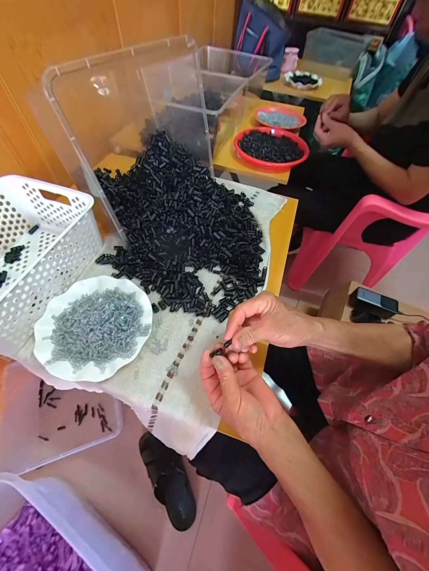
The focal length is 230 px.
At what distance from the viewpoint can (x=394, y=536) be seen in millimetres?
212

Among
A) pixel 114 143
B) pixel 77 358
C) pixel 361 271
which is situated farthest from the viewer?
pixel 361 271

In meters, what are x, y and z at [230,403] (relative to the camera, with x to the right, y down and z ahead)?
(0.020, 0.148, 0.291)

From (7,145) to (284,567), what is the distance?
94.3cm

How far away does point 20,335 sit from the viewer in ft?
1.218

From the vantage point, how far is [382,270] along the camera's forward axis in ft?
3.026

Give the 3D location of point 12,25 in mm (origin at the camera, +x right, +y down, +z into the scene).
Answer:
(-397, -514, 458)

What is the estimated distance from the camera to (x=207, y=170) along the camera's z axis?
0.566 m

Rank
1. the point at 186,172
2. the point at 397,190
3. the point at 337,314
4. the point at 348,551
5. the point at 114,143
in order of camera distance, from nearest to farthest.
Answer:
the point at 348,551 → the point at 186,172 → the point at 397,190 → the point at 114,143 → the point at 337,314

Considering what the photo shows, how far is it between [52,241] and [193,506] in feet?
2.572

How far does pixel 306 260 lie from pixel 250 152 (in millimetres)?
500

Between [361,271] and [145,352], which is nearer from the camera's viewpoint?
[145,352]

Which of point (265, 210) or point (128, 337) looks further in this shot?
point (265, 210)

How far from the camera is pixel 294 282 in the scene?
1.061 metres

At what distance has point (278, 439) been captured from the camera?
283mm

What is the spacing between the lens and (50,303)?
0.405 meters

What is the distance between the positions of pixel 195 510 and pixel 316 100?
5.612ft

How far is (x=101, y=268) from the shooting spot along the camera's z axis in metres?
0.488

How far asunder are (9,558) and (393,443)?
88.6 cm

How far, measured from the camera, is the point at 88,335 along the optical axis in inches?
14.51

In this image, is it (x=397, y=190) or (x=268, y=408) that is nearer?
(x=268, y=408)

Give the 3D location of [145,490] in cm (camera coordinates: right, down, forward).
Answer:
(-19.9, 59.6, 67.4)

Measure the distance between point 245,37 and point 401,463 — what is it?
157.2 centimetres
